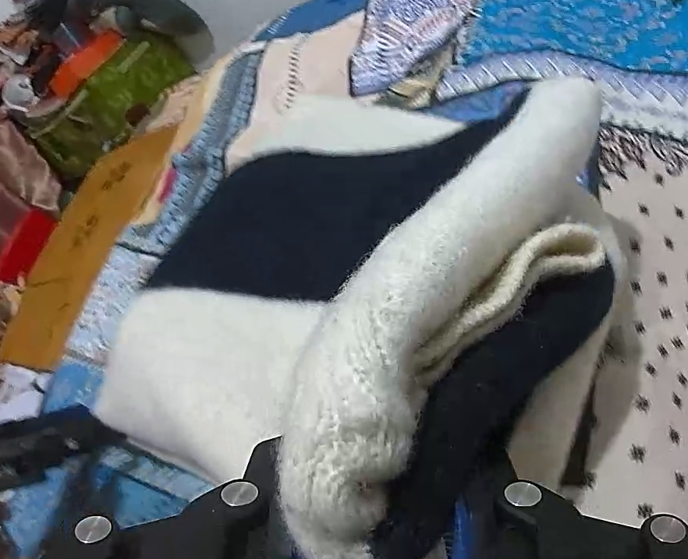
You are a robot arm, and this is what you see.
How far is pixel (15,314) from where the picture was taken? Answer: 31.6 inches.
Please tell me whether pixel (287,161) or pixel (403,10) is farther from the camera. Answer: Pixel (403,10).
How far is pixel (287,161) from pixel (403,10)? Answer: 16.8 inches.
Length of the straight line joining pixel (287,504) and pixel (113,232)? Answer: 29.8 inches.
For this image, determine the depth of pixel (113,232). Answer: 28.6 inches.
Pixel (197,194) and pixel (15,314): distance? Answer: 21.5 inches.
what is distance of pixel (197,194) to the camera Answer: 23.3 inches.
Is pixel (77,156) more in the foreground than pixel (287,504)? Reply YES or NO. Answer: NO.
